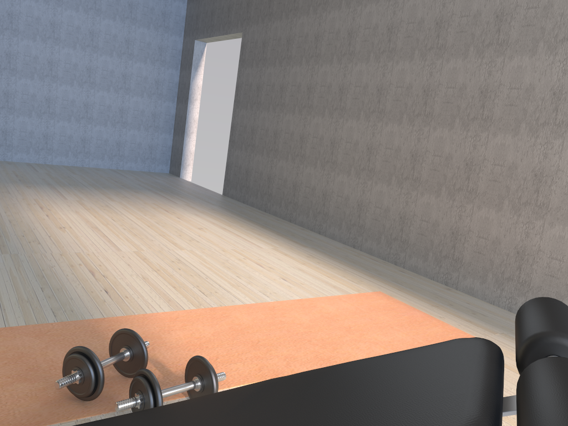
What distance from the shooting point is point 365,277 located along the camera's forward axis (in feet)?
11.5

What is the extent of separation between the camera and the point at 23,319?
2075 mm

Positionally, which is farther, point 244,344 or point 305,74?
point 305,74

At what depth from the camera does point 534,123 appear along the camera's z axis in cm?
307

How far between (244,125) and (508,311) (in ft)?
12.6

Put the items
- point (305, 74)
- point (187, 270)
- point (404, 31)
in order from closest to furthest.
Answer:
point (187, 270) < point (404, 31) < point (305, 74)

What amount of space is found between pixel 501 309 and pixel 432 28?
6.97 ft

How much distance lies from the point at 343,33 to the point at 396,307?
2764mm

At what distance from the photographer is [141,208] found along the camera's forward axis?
187 inches

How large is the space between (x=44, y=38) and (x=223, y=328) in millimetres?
5941

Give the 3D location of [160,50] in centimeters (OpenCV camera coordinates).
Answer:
(-188, -246, 745)

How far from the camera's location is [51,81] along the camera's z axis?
6.73 m

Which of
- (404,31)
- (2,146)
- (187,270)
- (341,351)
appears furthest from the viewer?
(2,146)

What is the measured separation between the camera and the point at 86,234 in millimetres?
3537

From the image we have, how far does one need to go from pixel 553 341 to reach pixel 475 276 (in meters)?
3.00

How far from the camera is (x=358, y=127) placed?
172 inches

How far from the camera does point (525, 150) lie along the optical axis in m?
3.12

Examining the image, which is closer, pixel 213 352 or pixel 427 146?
pixel 213 352

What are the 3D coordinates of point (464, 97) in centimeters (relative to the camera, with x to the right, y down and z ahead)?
(128, -82, 349)

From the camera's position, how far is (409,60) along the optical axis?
12.8ft

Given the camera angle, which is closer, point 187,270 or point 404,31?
point 187,270

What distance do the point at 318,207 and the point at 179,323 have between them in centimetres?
274

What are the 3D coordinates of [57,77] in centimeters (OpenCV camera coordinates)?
(-311, -186, 676)
